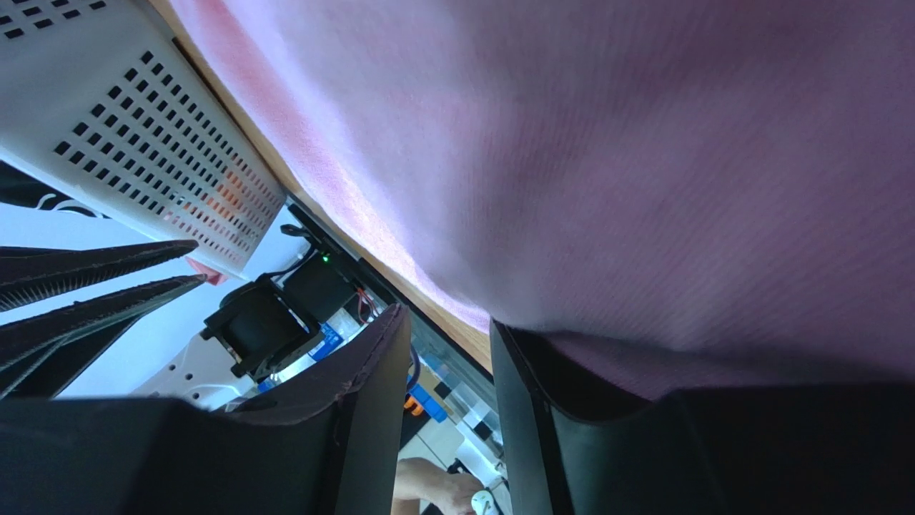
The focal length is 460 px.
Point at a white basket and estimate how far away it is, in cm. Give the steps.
Pixel: (119, 131)
Endpoints: (86, 204), (173, 46)
Size in pixels = √((173 - 86)² + (204 - 46)²) = 180 px
Actual size ≈ 11.0 cm
Depth = focal length × actual size / size in pixels = 460 × 11.0 / 180 = 28.1 cm
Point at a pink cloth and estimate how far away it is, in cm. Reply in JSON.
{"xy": [617, 165], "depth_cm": 6.4}
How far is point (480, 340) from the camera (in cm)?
25.1
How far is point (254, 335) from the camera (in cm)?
43.1
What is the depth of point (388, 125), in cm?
9.6
